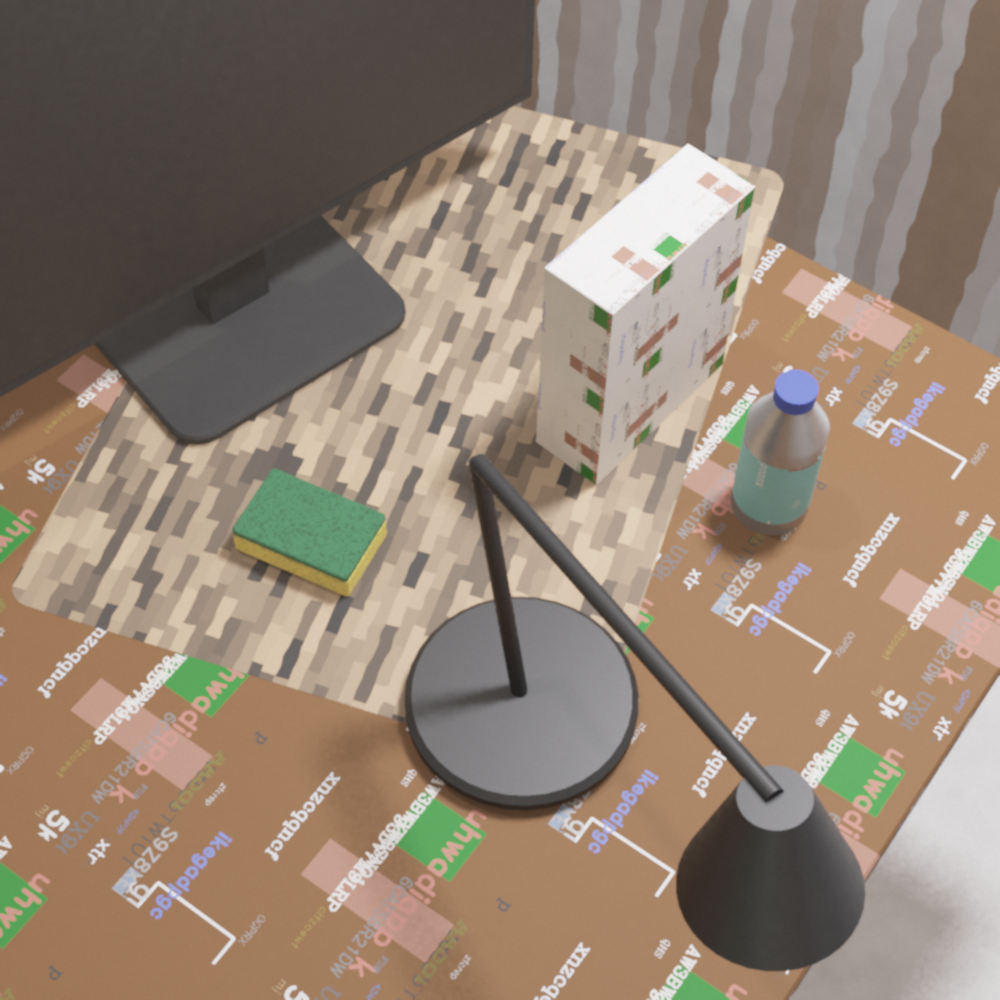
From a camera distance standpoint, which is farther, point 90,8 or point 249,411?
point 249,411

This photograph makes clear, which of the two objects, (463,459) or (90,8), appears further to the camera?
(463,459)

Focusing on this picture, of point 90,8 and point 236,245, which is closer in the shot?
point 90,8

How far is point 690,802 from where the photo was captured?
1291 mm

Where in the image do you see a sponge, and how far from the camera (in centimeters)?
(310,531), 137.7 centimeters

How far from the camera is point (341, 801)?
4.226 ft

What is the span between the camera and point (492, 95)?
1521 millimetres

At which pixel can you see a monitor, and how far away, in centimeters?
(215, 174), 136.6 centimeters

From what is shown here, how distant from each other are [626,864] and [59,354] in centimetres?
55.6

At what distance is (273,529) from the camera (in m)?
1.377

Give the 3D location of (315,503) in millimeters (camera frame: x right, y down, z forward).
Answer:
(-137, 3, 1390)

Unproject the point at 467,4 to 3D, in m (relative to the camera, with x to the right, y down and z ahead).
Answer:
(-0.025, -0.375, 1.421)

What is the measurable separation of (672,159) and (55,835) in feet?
2.090

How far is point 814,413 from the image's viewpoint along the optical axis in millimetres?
1322

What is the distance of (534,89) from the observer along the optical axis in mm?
2124

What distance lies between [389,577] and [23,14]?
0.476 m

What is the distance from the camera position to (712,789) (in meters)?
1.296

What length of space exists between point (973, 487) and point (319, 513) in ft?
1.636

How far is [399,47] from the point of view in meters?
1.403
